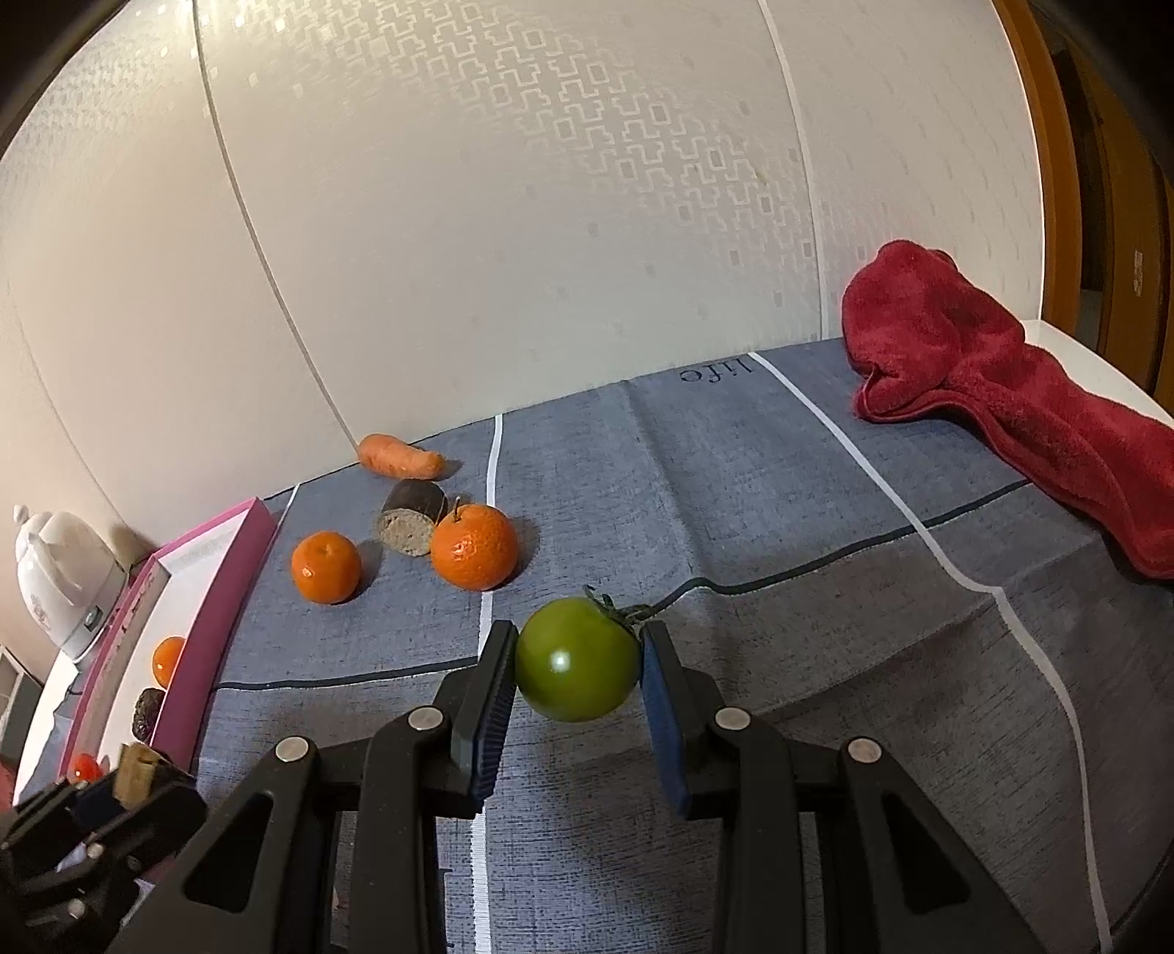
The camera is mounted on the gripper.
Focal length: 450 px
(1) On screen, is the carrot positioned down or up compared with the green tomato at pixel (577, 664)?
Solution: Up
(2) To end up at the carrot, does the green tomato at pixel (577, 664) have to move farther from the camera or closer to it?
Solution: Farther
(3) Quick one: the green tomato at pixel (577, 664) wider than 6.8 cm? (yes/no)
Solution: No
